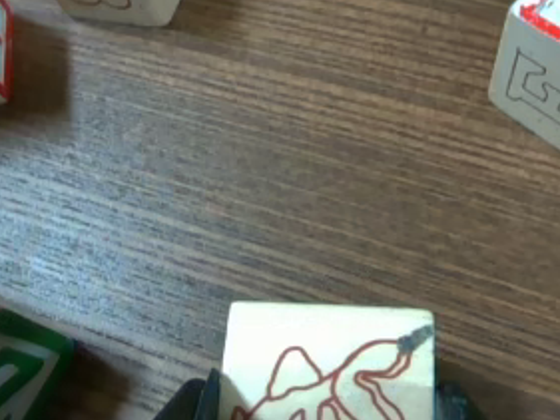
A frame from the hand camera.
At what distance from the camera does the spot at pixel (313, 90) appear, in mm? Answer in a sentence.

From the viewpoint of this photo, the spot at pixel (313, 90) is 145 millimeters away.

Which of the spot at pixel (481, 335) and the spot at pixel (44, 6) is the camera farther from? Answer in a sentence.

For the spot at pixel (481, 335) versus the spot at pixel (44, 6), the deeper object is the spot at pixel (44, 6).

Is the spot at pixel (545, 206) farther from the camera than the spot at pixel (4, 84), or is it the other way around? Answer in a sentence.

Depth comparison of the spot at pixel (545, 206) and the spot at pixel (4, 84): the farther is the spot at pixel (4, 84).

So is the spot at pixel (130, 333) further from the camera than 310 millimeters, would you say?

No

